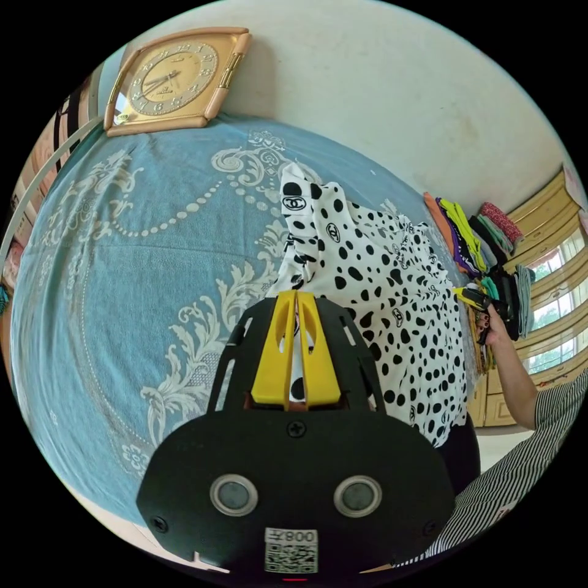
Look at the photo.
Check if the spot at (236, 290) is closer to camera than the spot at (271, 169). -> yes
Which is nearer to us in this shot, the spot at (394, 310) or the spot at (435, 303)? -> the spot at (394, 310)
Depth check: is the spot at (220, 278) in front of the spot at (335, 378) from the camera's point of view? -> no
